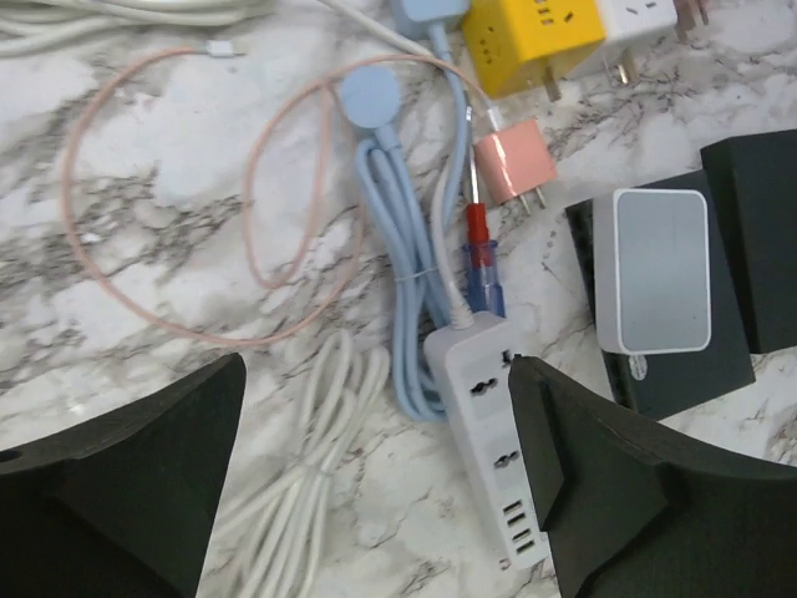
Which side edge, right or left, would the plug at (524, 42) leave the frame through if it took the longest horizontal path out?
Left
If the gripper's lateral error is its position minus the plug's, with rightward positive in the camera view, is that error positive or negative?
Negative
